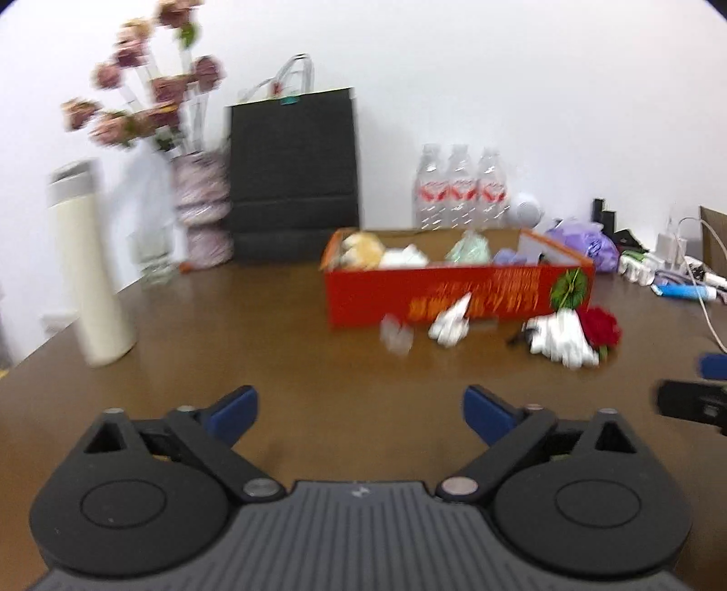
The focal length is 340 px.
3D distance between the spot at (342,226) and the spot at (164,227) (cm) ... 34.2
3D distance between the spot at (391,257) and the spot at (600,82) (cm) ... 73.0
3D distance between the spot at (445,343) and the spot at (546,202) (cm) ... 55.8
